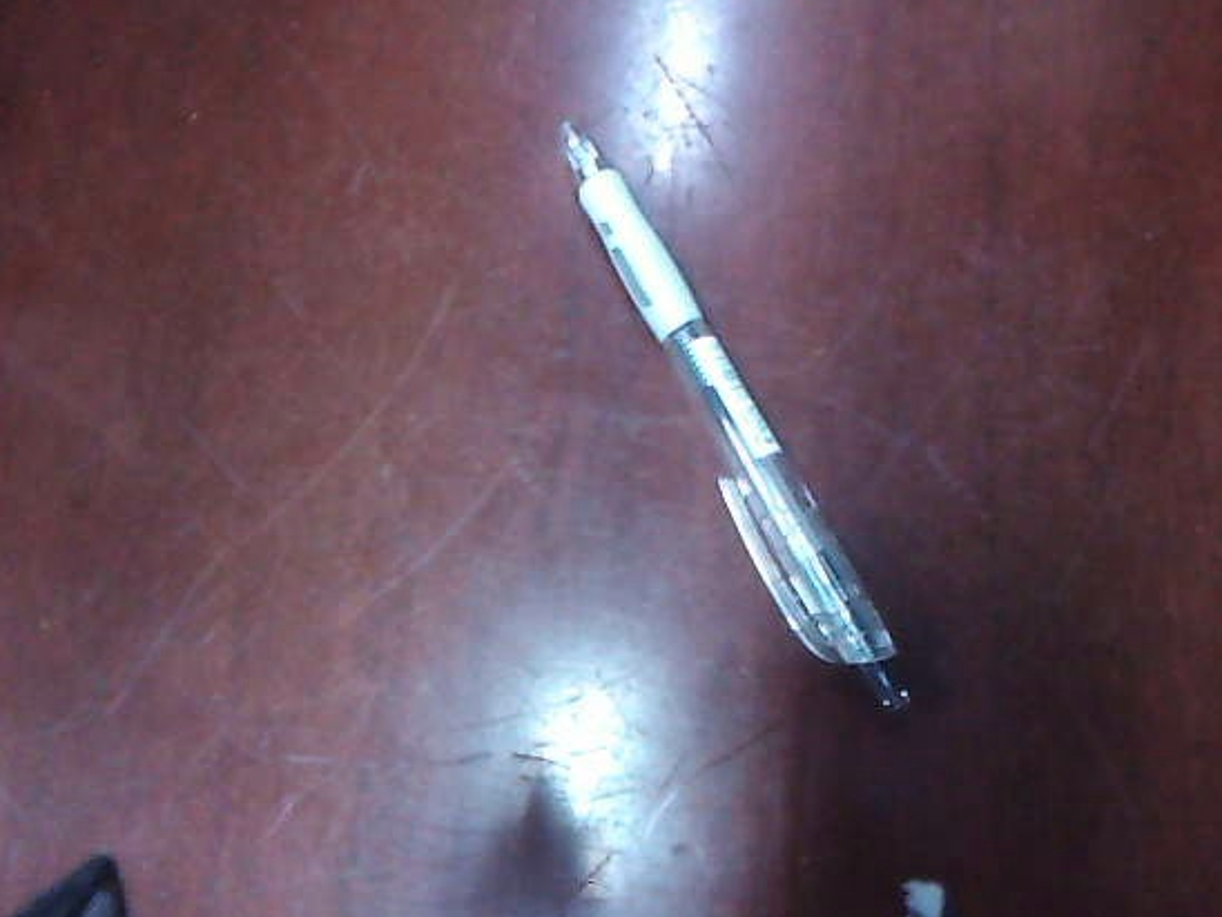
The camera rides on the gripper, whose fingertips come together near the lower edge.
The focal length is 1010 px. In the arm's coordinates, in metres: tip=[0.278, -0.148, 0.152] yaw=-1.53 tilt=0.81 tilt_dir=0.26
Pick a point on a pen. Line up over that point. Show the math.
Pen: at (799, 556)
Where the gripper would land: (674, 850)
Offset right in the image: about 0.025 m
Offset up in the image: about 0.056 m
Image right, in the arm's axes = (cos(yaw), sin(yaw)) = (cos(-1.53), sin(-1.53)) = (0.041, -0.999)
Image up, in the arm's axes = (-sin(yaw), cos(yaw)) = (0.999, 0.041)
Move = offset right * image right + offset up * image up = 0.025 * (0.041, -0.999) + 0.056 * (0.999, 0.041) = (0.057, -0.023) m
New position = tip + move = (0.278, -0.148) + (0.057, -0.023) = (0.335, -0.171) m
Length of the move = sqrt(0.057^2 + (-0.023)^2) = 0.061 m
Lined up before moving (within 0.02 m)? 0.061 >= 0.02, so no
